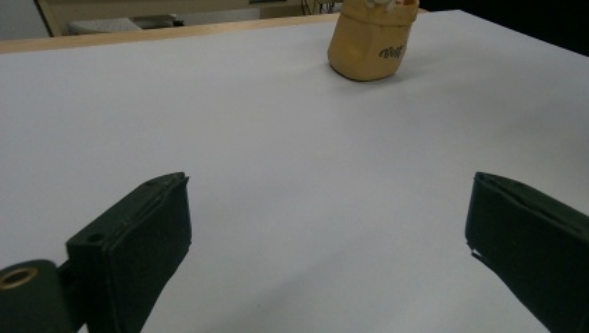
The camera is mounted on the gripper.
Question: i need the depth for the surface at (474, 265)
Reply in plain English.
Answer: The surface at (474, 265) sits about 166 millimetres away.

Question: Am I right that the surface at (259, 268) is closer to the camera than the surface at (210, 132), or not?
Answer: yes

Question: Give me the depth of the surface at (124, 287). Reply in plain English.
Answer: Close to 62 millimetres.

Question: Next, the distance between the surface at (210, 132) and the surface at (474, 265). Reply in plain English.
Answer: That's roughly 195 millimetres.

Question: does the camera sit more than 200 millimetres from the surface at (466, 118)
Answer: yes

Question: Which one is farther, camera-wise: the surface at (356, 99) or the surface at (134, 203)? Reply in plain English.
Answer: The surface at (356, 99) is the more distant one.

